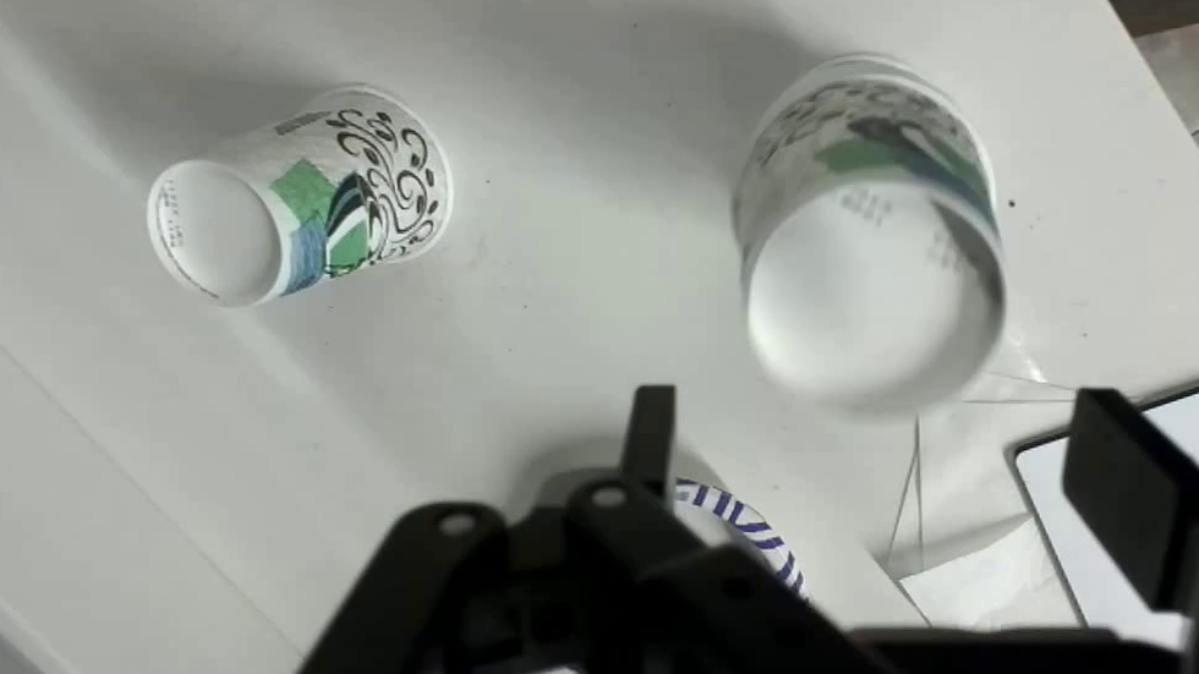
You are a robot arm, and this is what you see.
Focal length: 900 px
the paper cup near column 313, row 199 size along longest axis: 0.129 m
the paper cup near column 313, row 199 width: 0.065 m
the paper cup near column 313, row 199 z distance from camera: 0.355 m
